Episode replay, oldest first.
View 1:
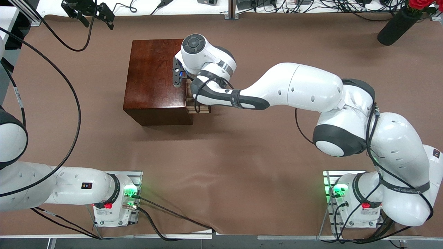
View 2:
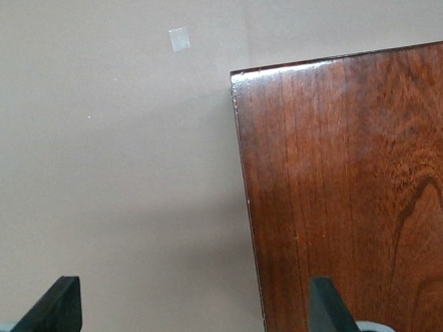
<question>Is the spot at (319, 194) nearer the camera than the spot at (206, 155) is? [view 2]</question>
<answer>Yes</answer>
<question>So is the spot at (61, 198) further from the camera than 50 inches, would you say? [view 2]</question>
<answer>No</answer>
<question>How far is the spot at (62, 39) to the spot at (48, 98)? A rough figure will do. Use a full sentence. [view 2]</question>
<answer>The vector from the spot at (62, 39) to the spot at (48, 98) has a length of 3 inches.</answer>
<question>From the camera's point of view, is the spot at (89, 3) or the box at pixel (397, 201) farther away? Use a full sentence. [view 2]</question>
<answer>Of the box at pixel (397, 201) and the spot at (89, 3), the camera is farther from the spot at (89, 3).</answer>
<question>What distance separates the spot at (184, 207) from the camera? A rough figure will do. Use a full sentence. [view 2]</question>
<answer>In camera coordinates, the spot at (184, 207) has a depth of 22 inches.</answer>
